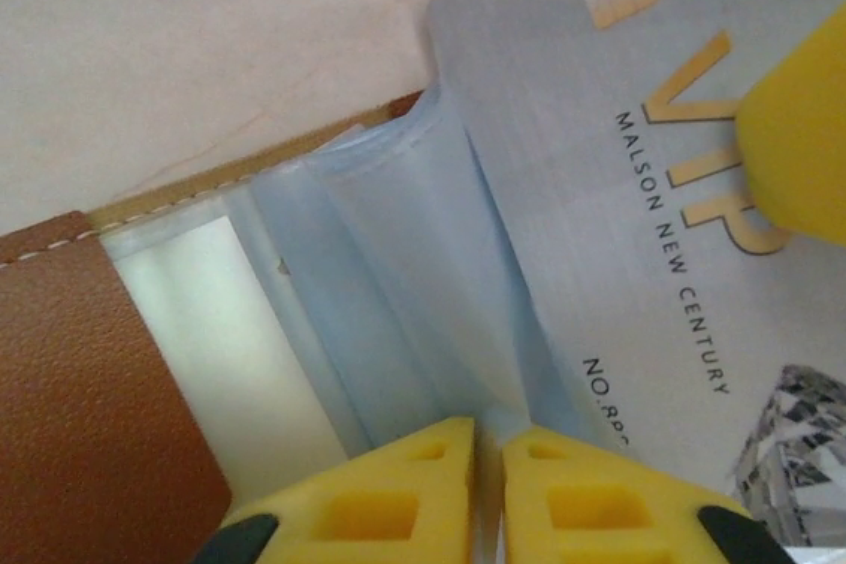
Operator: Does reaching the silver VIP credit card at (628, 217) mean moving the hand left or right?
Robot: Right
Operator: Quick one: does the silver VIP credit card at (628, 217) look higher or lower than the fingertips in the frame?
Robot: Higher
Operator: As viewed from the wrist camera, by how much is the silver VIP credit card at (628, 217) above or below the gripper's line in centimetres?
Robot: 4.0 centimetres up
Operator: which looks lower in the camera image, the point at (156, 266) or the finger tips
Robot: The finger tips
